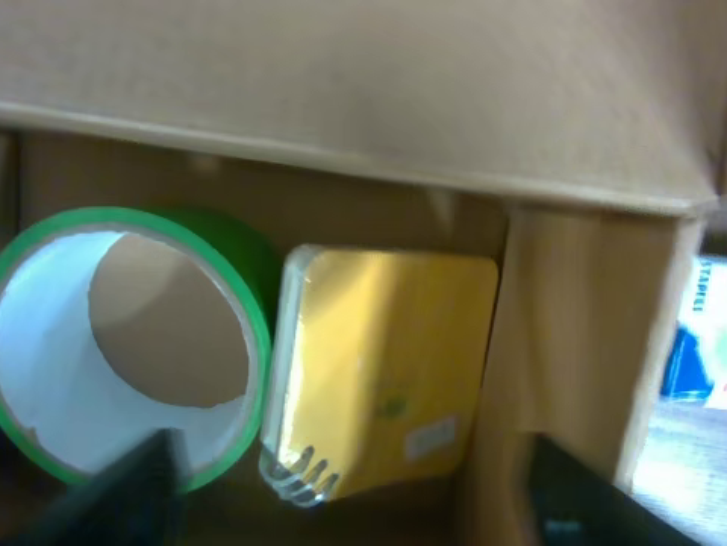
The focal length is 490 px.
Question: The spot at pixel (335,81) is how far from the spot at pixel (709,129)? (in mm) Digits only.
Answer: 62

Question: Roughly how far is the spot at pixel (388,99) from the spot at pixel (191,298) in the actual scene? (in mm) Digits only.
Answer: 137

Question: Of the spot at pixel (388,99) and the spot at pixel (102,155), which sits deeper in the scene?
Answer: spot at pixel (102,155)

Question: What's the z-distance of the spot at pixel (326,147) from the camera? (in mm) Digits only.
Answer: 84

